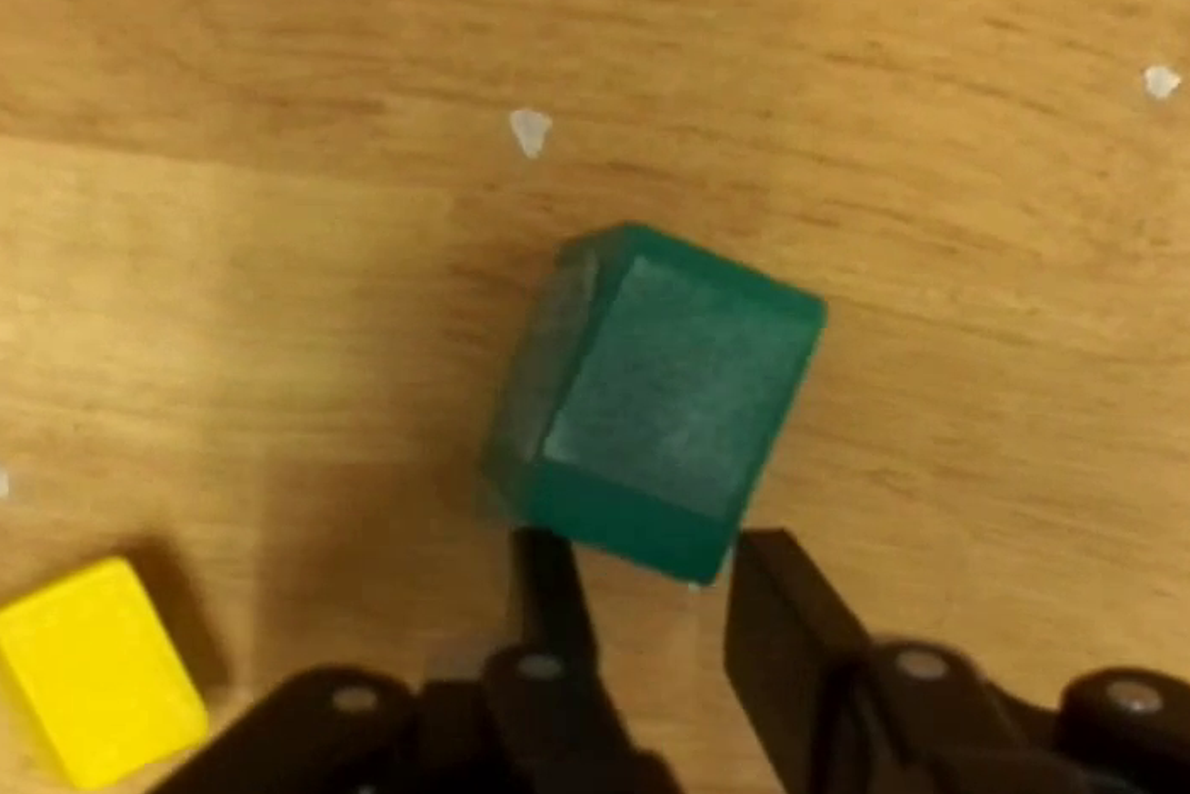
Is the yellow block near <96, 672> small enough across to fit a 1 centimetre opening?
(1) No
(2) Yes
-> (1) No
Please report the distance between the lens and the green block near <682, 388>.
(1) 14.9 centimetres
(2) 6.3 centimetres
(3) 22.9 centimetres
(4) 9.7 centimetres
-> (1) 14.9 centimetres
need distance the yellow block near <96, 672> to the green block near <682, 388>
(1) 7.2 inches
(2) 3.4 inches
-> (2) 3.4 inches
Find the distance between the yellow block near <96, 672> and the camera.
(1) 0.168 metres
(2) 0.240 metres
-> (1) 0.168 metres
